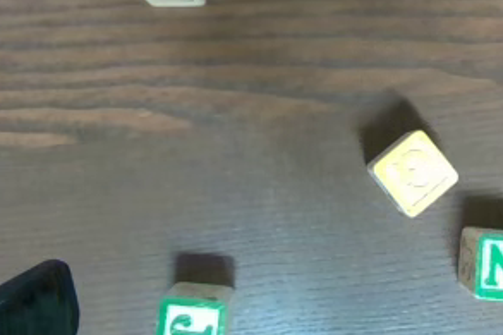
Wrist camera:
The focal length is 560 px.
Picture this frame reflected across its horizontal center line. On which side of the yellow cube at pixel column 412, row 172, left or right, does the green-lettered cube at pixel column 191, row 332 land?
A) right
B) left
B
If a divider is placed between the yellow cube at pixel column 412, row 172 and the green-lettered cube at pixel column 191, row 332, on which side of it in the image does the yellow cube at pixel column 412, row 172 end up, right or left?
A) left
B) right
B
